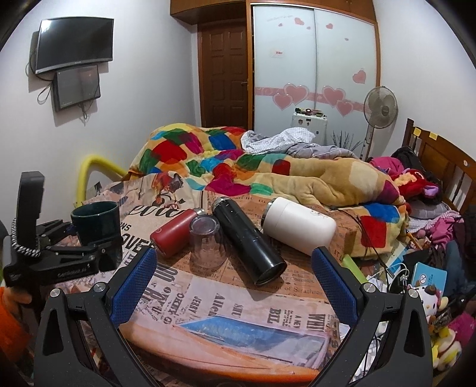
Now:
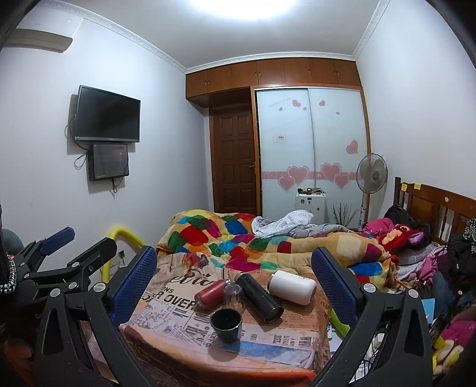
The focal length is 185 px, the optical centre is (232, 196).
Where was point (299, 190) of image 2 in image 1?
[297, 110]
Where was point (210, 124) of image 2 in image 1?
[198, 41]
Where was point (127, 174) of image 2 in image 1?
[98, 96]
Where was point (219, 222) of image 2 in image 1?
[201, 135]
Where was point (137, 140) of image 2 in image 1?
[110, 59]
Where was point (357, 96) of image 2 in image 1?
[370, 28]
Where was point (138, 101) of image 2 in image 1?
[111, 20]
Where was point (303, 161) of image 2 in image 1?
[303, 80]
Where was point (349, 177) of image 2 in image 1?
[352, 106]
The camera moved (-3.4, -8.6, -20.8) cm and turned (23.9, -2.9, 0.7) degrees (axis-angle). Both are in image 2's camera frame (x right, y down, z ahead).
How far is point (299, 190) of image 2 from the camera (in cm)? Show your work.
Match in image 1: (297, 110)
Lens distortion: too large to triangulate
Depth by eye ~ 207.2 cm
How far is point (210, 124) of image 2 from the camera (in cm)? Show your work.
Match in image 1: (198, 41)
Lens distortion: too large to triangulate
Depth by eye ~ 309.3 cm
